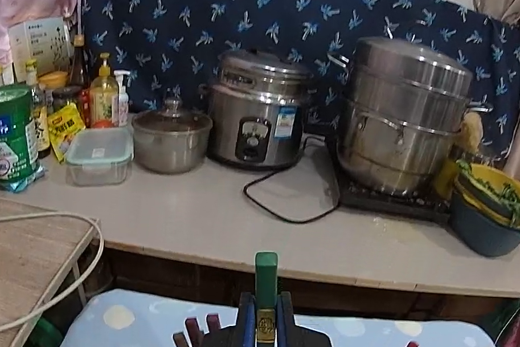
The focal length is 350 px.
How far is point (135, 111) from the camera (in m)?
1.05
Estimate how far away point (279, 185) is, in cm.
79.9
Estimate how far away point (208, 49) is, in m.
0.95
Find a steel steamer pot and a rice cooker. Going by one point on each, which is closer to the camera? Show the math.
Steel steamer pot: pixel (405, 94), depth ≈ 62.0 cm
Rice cooker: pixel (259, 94), depth ≈ 73.1 cm
Comparison: 62.0 < 73.1
Closer to the camera: steel steamer pot
